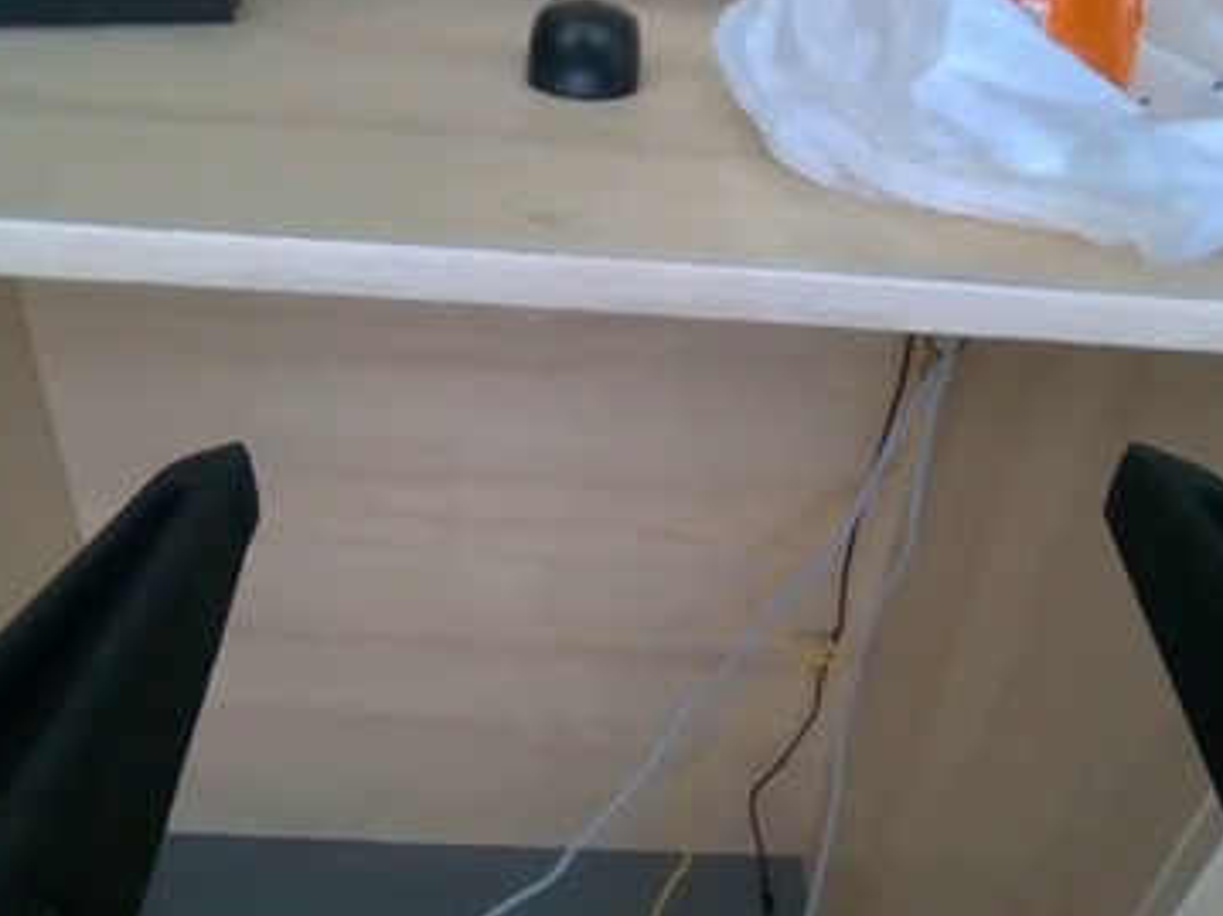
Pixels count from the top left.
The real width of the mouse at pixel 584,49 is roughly 4.8 cm.
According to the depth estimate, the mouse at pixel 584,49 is 48.5 cm from the camera.
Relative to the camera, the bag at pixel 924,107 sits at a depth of 34.1 cm.
